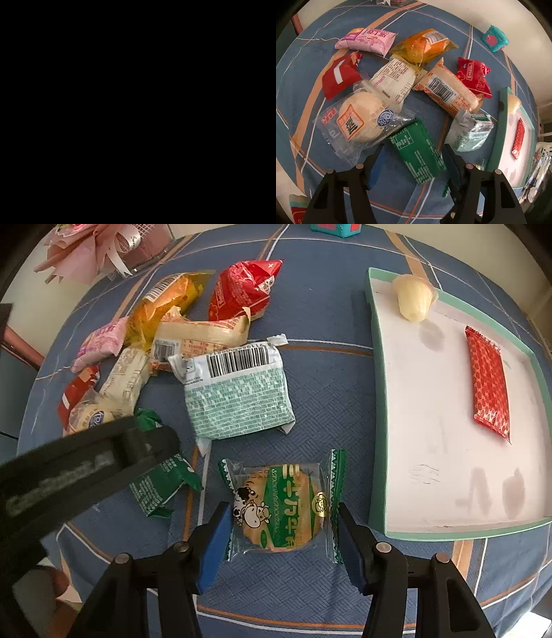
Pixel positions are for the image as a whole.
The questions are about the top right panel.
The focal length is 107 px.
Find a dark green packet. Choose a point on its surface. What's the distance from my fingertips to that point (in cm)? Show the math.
Where the fingertips would meet: at (413, 146), depth ≈ 13.1 cm
Dark green packet: at (417, 150), depth ≈ 11.1 cm
Ahead = object depth - fingertip depth = 11.1 - 13.1 = -2.0 cm
Right of the fingertips ≈ 0.5 cm
Down from the fingertips ≈ -0.1 cm
Distance = √(ahead² + right² + down²) = √((-2.0)² + 0.5² + (-0.1)²) = 2.1 cm
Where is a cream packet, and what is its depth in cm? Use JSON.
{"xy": [395, 79], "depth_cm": 13.1}
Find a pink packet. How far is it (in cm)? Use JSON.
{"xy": [365, 41], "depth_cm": 11.9}
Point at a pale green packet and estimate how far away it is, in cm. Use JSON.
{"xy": [470, 132], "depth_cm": 10.9}
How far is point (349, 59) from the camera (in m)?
0.104
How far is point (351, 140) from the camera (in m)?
0.091
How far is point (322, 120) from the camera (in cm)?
9.1
